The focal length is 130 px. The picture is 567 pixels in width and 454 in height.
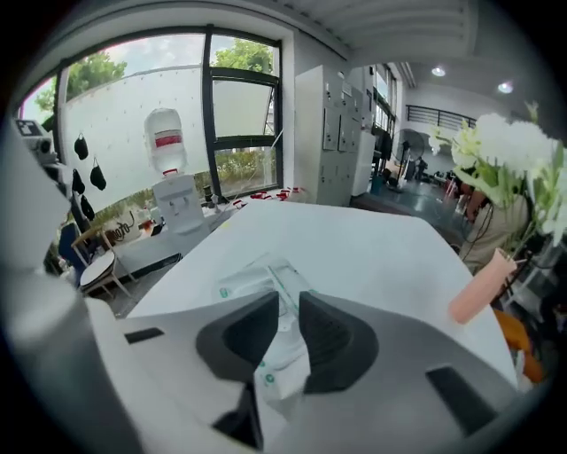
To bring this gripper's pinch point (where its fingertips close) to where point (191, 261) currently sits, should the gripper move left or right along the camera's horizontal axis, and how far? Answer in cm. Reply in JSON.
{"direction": "left", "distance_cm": 20.1}

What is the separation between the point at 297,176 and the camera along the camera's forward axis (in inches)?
67.09

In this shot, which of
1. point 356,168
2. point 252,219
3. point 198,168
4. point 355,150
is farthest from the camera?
point 356,168

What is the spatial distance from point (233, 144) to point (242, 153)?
0.714 ft

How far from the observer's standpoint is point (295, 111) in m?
1.31

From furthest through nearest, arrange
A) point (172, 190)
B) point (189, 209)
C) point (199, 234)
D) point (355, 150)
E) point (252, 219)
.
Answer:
1. point (355, 150)
2. point (199, 234)
3. point (189, 209)
4. point (172, 190)
5. point (252, 219)

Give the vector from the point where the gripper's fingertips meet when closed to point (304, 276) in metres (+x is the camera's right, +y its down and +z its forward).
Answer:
(0.036, 0.040, 0.122)

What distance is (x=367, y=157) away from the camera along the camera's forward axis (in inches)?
72.95

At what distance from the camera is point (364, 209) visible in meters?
2.07

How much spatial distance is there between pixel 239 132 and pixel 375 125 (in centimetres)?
328.8

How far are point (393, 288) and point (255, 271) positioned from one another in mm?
247

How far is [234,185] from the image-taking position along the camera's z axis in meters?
1.71

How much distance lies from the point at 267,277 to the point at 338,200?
6.348ft

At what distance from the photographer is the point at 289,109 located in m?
1.37

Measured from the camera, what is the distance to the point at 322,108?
1.05m

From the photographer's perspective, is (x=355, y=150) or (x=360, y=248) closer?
(x=360, y=248)

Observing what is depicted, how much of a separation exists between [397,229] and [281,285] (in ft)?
1.34

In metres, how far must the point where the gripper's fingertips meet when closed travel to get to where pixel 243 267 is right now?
0.16

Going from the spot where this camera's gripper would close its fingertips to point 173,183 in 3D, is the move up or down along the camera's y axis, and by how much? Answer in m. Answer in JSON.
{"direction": "up", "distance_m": 0.331}

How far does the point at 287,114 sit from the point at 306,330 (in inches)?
79.09

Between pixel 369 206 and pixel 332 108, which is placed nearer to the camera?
pixel 332 108

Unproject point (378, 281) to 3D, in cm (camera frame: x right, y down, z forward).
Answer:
(16.9, 10.7, 21.0)

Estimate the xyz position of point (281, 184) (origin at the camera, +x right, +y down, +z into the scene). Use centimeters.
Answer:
(-10.8, -61.5, 201.9)

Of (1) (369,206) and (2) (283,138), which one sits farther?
(1) (369,206)

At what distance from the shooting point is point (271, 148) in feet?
5.83

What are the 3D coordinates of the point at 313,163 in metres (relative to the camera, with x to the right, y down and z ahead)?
(0.281, -0.687, 1.415)

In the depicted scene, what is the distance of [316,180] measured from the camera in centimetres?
145.8
